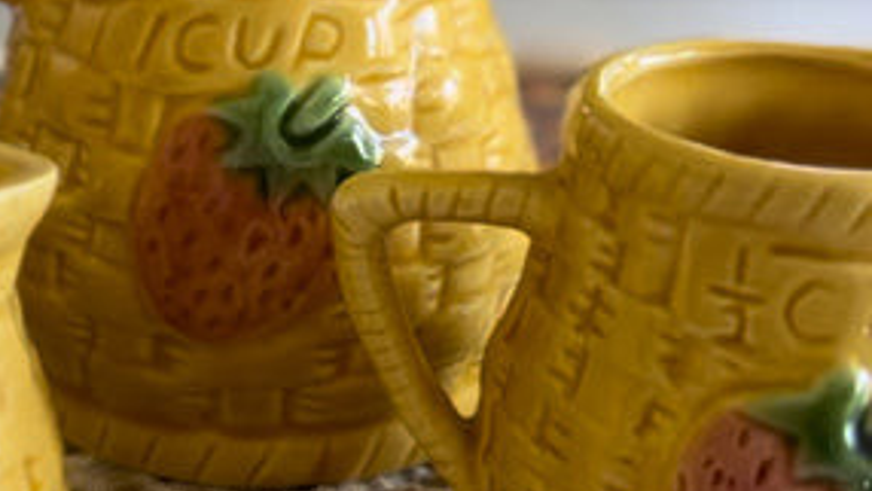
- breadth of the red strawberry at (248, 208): 2.6 cm
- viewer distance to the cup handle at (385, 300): 36.2 cm
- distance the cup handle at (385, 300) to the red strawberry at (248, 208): 2.4 cm
